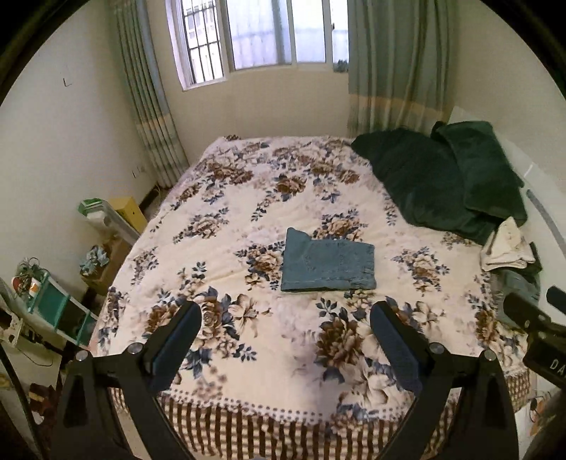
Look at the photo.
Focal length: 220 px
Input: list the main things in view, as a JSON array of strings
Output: ["bed", "floral bedsheet", "folded blue-grey cloth item", "dark green fabric pile", "off-white cloth", "curtains", "window", "black gripper parts"]
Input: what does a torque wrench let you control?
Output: It lets you tighten a fastener to a chosen torque.
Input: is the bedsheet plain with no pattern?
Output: No, the bedsheet has a floral pattern.
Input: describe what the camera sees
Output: A wide-angle view of a bed by a curtained window, with a folded blue-grey cloth item in the middle, a dark green fabric pile and other cloth on the right, and black gripper parts in the foreground.
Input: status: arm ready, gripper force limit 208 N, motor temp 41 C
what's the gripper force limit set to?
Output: The gripper force limit is 208 N.
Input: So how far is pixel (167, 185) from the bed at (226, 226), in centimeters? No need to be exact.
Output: Around 171 centimeters.
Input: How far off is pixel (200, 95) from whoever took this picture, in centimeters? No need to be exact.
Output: Around 153 centimeters.
